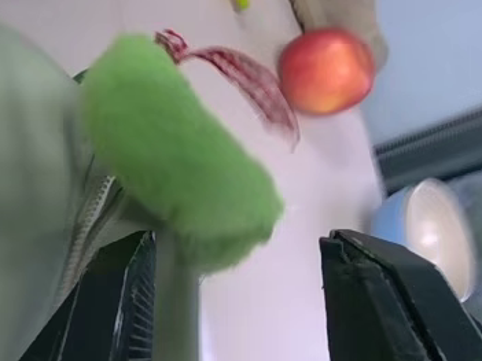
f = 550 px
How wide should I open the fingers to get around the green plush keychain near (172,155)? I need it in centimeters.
2.3 cm.

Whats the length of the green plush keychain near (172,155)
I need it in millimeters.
51 mm.

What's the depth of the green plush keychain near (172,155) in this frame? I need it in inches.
4.3 in.

